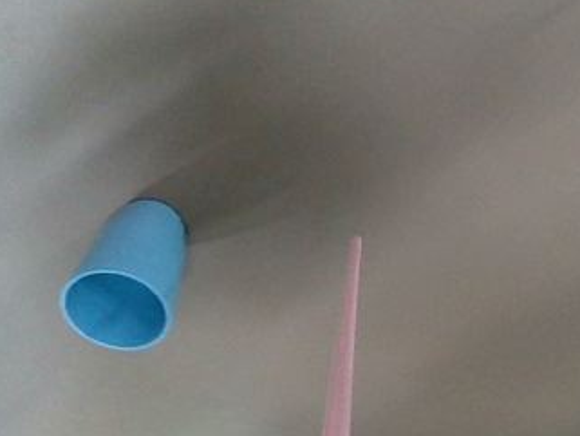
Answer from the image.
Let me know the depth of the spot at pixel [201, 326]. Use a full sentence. The camera's distance to the spot at pixel [201, 326] comes out to 658 mm.
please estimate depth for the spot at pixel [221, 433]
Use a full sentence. From the viewpoint of this photo, the spot at pixel [221, 433] is 753 mm away.
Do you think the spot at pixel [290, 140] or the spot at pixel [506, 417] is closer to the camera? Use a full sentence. Of the spot at pixel [290, 140] and the spot at pixel [506, 417], the shallower in depth is the spot at pixel [290, 140].
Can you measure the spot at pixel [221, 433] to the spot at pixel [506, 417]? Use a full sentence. Measured point to point, the spot at pixel [221, 433] and the spot at pixel [506, 417] are 303 mm apart.
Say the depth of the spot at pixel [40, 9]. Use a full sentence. In camera coordinates, the spot at pixel [40, 9] has a depth of 490 mm.
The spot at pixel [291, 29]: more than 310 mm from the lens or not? Yep
